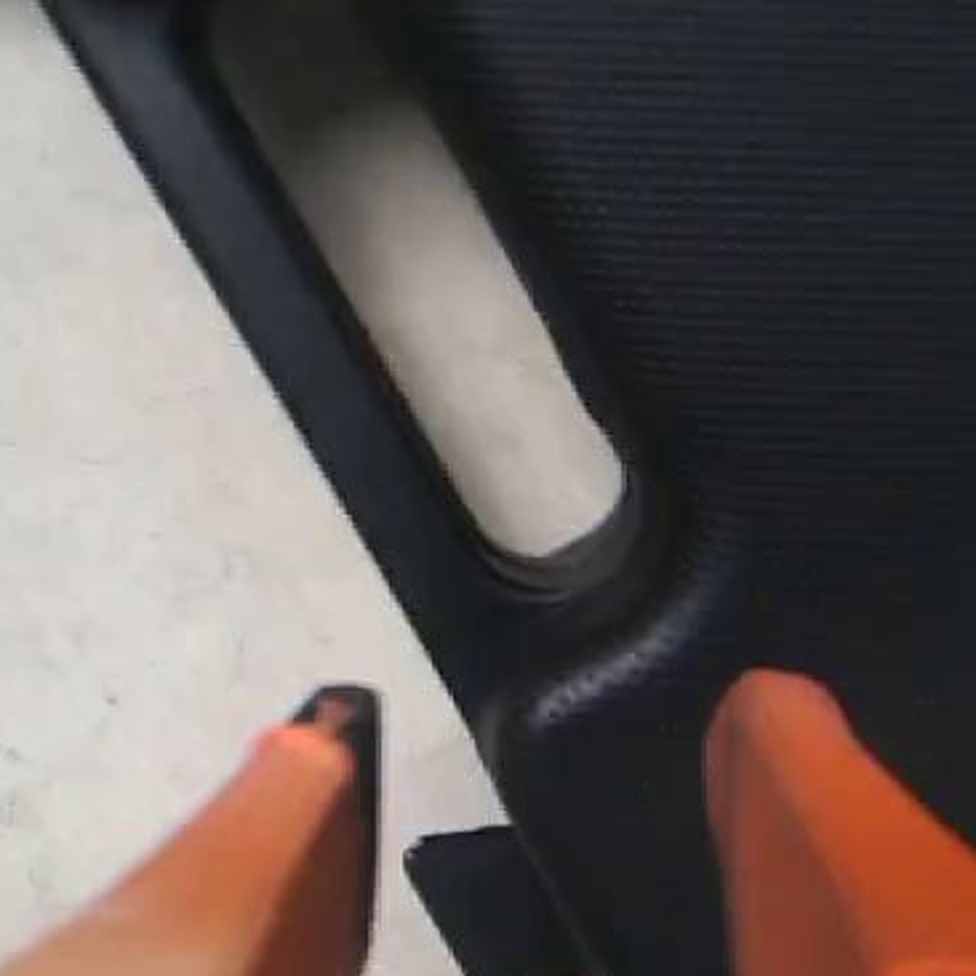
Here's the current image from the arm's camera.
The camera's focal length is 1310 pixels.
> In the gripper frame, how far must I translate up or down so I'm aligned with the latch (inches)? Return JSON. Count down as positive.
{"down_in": 2.6}
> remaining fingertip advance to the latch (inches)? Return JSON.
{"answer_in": 2.4}
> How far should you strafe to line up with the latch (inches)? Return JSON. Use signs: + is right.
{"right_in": -0.4}
